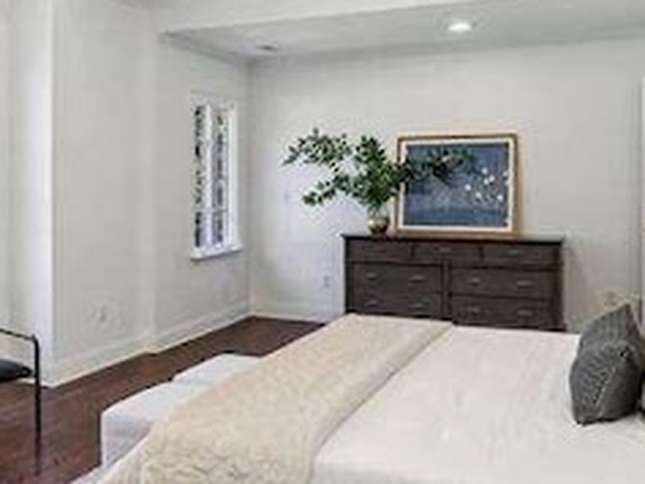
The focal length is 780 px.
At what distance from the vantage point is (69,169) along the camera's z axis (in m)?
4.66

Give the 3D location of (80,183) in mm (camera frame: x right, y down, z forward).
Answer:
(-1560, -376, 4776)

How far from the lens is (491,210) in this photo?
634 cm

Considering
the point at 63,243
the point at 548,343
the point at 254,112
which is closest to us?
the point at 548,343

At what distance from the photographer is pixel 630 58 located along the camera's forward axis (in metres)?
6.00

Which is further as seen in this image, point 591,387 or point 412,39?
point 412,39

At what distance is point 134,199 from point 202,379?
8.52 ft

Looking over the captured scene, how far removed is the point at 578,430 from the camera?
7.51 feet

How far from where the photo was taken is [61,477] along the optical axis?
329 cm

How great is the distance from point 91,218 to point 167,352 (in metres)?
1.27

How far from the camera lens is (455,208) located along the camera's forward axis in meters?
6.40

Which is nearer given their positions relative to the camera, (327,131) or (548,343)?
(548,343)

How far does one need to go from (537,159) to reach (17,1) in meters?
4.00

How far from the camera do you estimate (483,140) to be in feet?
20.8

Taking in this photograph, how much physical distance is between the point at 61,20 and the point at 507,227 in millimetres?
3673

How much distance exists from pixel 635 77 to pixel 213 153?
3240 mm

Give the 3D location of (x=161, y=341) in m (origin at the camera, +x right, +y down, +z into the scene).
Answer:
(-1.21, 0.72, 5.72)

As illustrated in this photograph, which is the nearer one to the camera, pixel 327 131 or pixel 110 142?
pixel 110 142

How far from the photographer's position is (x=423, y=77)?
646 centimetres

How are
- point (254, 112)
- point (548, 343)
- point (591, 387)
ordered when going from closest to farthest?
point (591, 387)
point (548, 343)
point (254, 112)

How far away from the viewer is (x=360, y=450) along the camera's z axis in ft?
6.70

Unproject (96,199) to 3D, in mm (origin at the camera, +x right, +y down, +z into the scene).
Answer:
(-1505, -281, 4962)

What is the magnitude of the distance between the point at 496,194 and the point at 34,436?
13.1 feet
